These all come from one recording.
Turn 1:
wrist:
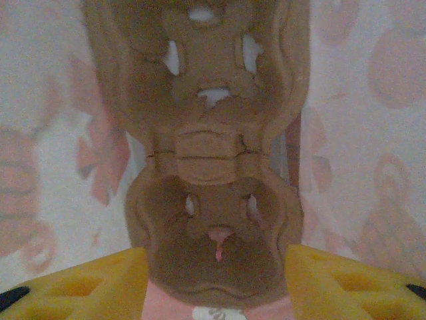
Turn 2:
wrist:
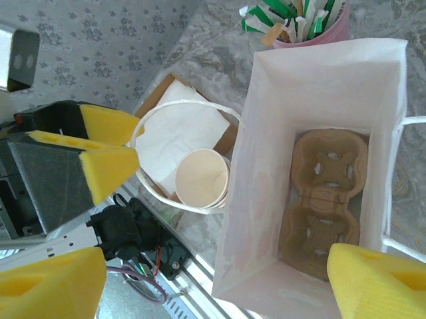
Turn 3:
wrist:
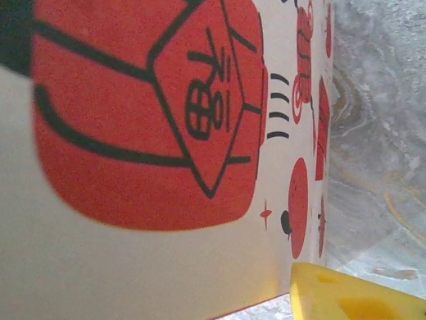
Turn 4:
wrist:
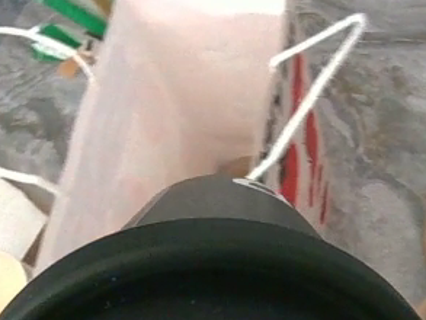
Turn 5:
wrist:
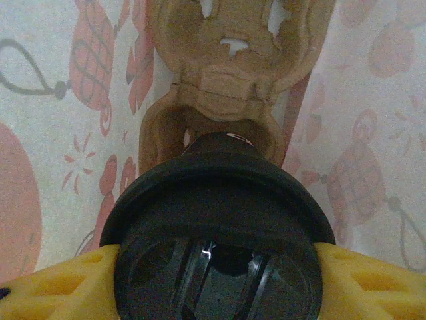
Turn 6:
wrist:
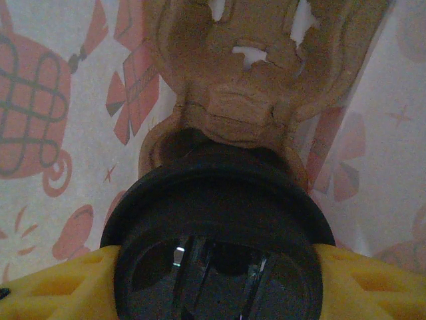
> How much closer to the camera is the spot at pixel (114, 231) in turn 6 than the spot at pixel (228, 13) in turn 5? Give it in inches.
3
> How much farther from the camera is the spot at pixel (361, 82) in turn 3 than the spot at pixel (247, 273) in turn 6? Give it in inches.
6
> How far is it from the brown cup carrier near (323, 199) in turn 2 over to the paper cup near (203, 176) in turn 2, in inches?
7
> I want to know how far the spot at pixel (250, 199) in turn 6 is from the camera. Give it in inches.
3
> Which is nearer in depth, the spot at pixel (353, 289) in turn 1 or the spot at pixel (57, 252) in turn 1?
spot at pixel (353, 289) in turn 1
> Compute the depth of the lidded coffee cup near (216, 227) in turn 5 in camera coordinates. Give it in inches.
3
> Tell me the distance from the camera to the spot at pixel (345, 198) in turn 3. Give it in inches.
8
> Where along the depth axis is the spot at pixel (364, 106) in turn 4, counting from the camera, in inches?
23
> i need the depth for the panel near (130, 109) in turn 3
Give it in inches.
2
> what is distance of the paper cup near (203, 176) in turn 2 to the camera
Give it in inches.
15
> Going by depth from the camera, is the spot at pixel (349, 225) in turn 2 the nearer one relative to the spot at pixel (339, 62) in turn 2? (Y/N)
N
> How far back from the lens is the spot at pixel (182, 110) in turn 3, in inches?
2
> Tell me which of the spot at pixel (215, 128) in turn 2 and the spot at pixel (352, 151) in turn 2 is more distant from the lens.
spot at pixel (215, 128) in turn 2
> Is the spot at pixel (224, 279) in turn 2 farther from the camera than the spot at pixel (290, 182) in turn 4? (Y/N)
N
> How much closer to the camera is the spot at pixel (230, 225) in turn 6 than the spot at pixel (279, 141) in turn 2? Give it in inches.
10
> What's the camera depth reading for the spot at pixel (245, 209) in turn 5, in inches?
3
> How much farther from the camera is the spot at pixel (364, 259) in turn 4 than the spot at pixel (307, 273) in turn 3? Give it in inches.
17
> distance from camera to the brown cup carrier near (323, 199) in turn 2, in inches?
15
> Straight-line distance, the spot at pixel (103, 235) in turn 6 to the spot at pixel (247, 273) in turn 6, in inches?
2
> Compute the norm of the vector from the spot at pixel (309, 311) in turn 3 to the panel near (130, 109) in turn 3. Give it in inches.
2
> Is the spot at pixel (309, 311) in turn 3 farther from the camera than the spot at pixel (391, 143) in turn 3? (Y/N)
N
